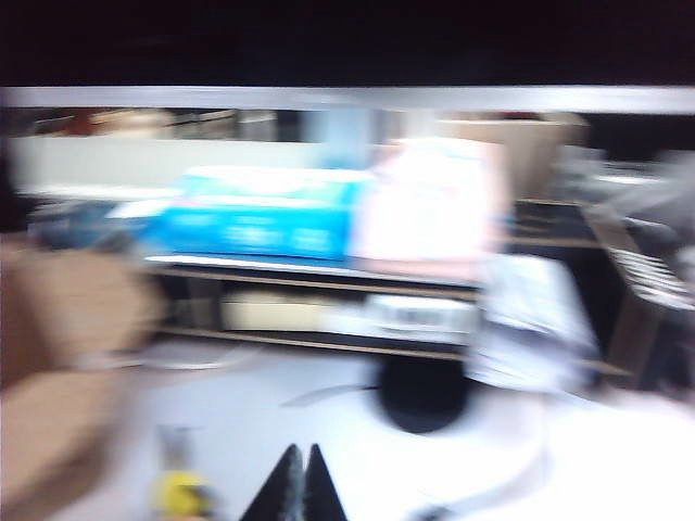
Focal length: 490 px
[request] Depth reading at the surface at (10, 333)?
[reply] approximately 33.8cm
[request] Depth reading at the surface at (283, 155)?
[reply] approximately 64.1cm
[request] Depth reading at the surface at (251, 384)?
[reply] approximately 47.5cm
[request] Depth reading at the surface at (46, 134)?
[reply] approximately 69.8cm
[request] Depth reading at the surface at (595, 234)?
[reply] approximately 48.8cm
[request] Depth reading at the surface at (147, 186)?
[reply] approximately 69.9cm
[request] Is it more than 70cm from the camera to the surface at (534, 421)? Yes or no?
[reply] no
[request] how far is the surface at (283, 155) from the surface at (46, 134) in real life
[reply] approximately 35.0cm
